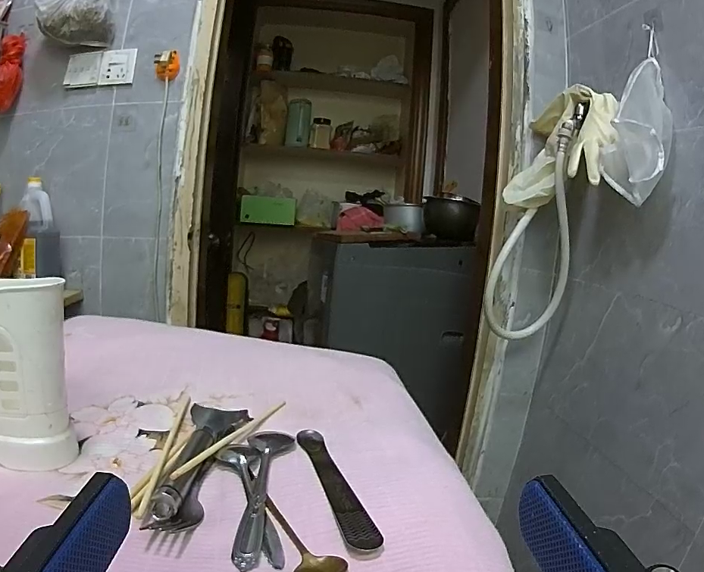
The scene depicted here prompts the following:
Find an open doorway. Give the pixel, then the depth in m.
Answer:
(356, 139), 2.253 m

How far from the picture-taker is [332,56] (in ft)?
7.24

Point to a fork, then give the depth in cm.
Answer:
[192, 514], 24.8 cm

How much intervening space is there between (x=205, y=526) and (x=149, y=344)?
14.09 inches

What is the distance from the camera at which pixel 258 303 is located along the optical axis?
85.26 inches

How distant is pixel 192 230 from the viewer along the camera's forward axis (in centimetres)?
96.7

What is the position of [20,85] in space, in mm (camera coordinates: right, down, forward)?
(-755, -501, 815)

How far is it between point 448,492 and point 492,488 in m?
0.93

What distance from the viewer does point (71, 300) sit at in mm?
874

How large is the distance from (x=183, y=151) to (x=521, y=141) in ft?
2.46

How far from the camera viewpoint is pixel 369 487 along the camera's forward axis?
0.30 metres

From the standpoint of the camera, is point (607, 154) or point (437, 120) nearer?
point (607, 154)

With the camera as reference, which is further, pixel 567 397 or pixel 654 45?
pixel 567 397

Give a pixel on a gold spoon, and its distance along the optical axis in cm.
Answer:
(318, 567), 21.1 cm

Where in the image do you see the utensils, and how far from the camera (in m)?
(242, 488), 0.287 m

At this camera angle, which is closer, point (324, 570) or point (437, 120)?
point (324, 570)

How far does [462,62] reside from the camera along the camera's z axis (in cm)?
180.3

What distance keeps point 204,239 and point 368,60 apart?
1624 mm

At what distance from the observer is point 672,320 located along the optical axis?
61.9cm

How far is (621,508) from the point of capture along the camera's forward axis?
64.8cm

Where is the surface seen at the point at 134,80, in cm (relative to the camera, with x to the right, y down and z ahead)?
(-46.2, -46.5, 87.4)
